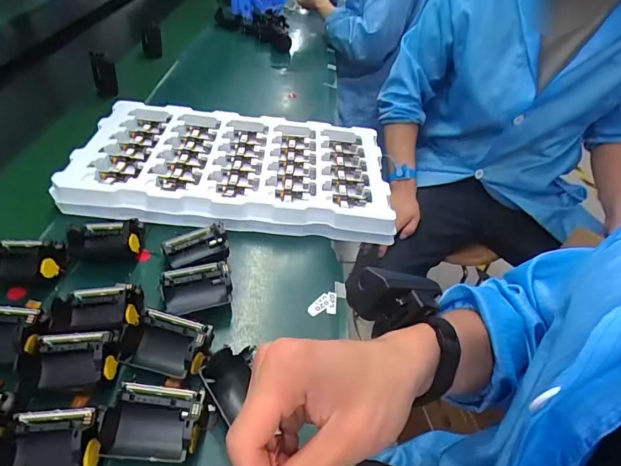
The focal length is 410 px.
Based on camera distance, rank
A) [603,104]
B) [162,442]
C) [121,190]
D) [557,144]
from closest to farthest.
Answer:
[162,442]
[121,190]
[603,104]
[557,144]

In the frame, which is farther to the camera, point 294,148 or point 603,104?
point 603,104

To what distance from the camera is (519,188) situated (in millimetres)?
863

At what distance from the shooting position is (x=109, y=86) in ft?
2.747

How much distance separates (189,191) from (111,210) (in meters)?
0.097

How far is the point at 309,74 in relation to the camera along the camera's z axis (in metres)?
0.947

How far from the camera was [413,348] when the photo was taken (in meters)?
0.257

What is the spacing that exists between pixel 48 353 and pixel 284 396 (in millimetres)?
270

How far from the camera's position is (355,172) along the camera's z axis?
0.603m

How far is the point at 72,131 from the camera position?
0.843 meters

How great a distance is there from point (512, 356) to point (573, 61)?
0.591 m

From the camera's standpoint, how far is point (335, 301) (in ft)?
1.498

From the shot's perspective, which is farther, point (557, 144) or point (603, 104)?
point (557, 144)

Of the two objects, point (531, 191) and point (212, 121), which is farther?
point (531, 191)

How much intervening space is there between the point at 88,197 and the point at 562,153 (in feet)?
2.896

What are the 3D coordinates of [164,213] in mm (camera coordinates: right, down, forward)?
(-183, -24, 508)

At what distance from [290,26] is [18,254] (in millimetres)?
1042

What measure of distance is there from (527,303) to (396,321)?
140 mm

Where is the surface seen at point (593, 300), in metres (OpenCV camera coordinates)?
(0.184, 0.044, 0.264)

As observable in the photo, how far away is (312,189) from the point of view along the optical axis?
1.799 ft

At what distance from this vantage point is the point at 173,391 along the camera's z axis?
33.1 cm

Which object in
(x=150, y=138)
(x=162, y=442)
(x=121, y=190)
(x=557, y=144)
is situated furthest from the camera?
(x=557, y=144)

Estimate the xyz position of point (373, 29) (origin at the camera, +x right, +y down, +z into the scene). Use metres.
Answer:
(0.146, -0.471, 0.938)
